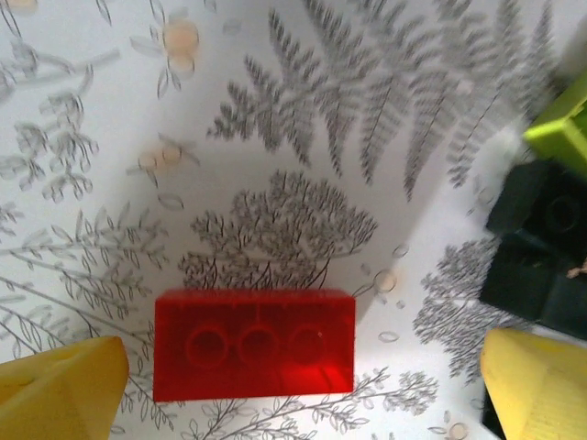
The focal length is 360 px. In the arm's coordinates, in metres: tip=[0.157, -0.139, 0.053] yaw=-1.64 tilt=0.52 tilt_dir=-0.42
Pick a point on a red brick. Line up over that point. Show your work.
Red brick: at (253, 344)
Where the gripper would land: (290, 329)
Gap right in the picture ≈ -0.012 m
Gap up in the picture ≈ -0.005 m
Picture right, in the arm's axes = (cos(yaw), sin(yaw)) = (cos(-1.64), sin(-1.64)) = (-0.069, -0.998)
Picture up, in the arm's axes = (-sin(yaw), cos(yaw)) = (0.998, -0.069)
Move = gap right * picture right + gap up * picture up = -0.012 * (-0.069, -0.998) + (-0.005) * (0.998, -0.069) = (-0.004, 0.012) m
Goal = tip + move = (0.157, -0.139) + (-0.004, 0.012) = (0.153, -0.127) m
Distance to move = sqrt((-0.004)^2 + 0.012^2) = 0.013 m
Lined up before moving (within 0.02 m)? 0.013 < 0.02, so yes
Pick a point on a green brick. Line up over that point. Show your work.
Green brick: at (564, 127)
Where the gripper would land: (290, 329)
Gap right in the picture ≈ 0.105 m
Gap up in the picture ≈ 0.068 m
Picture right, in the arm's axes = (cos(yaw), sin(yaw)) = (cos(-1.64), sin(-1.64)) = (-0.069, -0.998)
Picture up, in the arm's axes = (-sin(yaw), cos(yaw)) = (0.998, -0.069)
Move = gap right * picture right + gap up * picture up = 0.105 * (-0.069, -0.998) + 0.068 * (0.998, -0.069) = (0.061, -0.109) m
Goal = tip + move = (0.157, -0.139) + (0.061, -0.109) = (0.218, -0.248) m
Distance to move = sqrt(0.061^2 + (-0.109)^2) = 0.125 m
Lined up before moving (within 0.02 m)? 0.125 >= 0.02, so no
